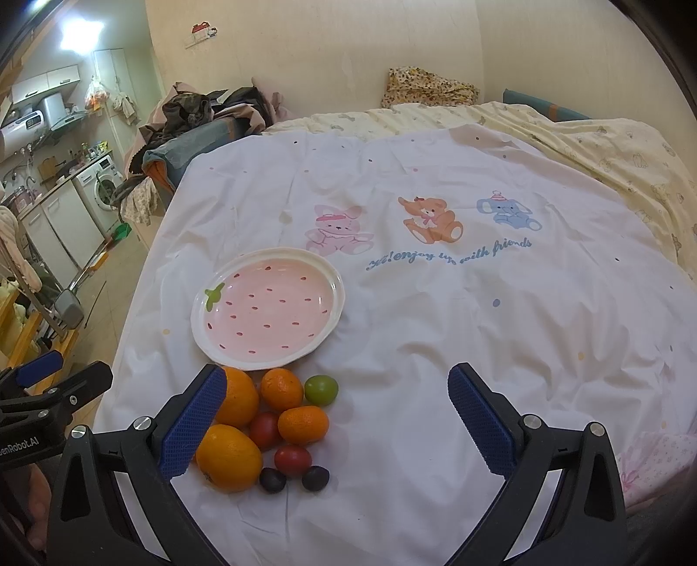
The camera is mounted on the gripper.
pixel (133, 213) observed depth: 69cm
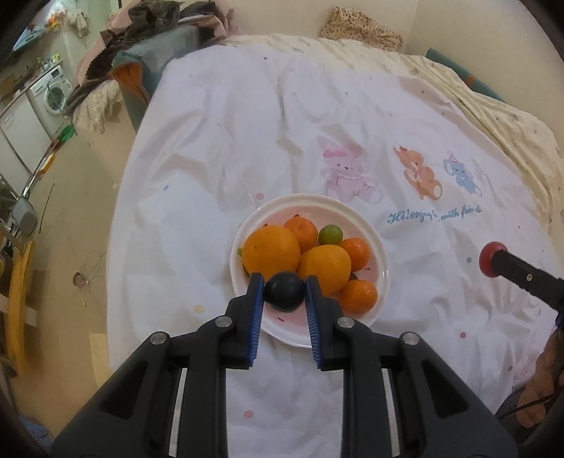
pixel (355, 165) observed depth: 36cm
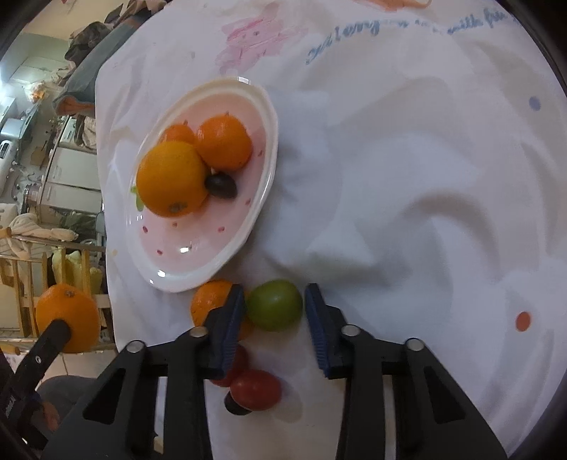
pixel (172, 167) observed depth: 14cm
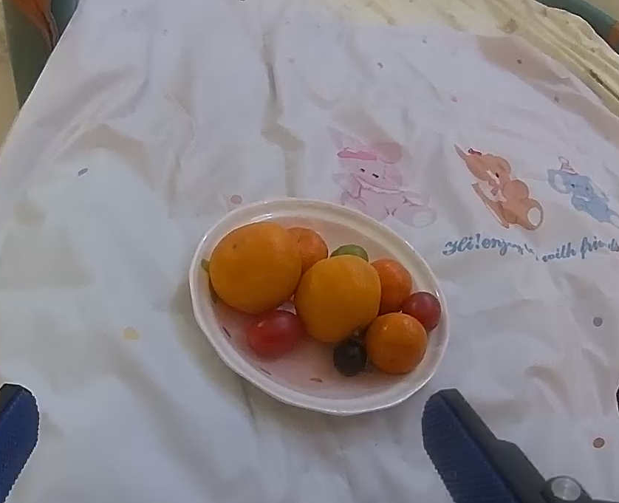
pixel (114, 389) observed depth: 24cm
